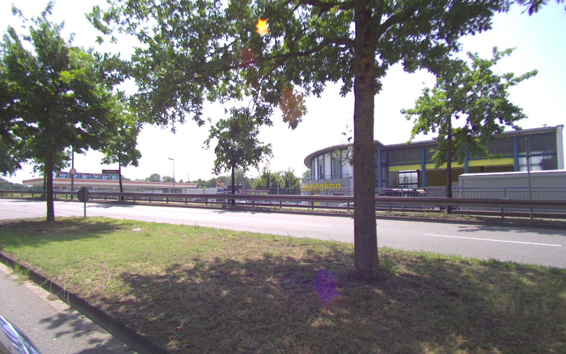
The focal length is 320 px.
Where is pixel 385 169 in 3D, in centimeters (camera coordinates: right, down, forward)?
(920, -70, 2915)

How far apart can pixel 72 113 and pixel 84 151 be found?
1.74 meters

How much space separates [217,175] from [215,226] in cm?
1029

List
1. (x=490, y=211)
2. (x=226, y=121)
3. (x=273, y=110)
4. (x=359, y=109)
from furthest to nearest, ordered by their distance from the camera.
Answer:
(x=490, y=211), (x=226, y=121), (x=273, y=110), (x=359, y=109)

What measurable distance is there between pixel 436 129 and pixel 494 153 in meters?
2.50

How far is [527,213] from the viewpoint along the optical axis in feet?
44.4

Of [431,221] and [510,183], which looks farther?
[510,183]

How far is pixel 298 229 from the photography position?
415 inches

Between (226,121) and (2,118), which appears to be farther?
(2,118)

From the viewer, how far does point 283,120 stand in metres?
6.52

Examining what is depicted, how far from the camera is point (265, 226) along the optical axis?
11597mm

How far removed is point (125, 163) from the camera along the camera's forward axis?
84.3ft

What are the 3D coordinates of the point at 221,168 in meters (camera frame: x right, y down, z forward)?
(-4.25, -0.58, 21.57)

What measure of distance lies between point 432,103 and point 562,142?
15568mm

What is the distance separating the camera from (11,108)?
33.8ft

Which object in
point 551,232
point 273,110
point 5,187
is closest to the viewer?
point 273,110

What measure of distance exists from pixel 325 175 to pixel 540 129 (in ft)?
54.5

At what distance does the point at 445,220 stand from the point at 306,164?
2569 centimetres

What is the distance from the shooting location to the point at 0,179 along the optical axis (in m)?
36.2

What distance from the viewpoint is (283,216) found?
14.7m

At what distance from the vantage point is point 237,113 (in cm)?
620

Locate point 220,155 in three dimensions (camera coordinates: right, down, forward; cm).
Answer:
(-389, -130, 1961)

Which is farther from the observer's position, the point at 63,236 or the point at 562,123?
the point at 562,123
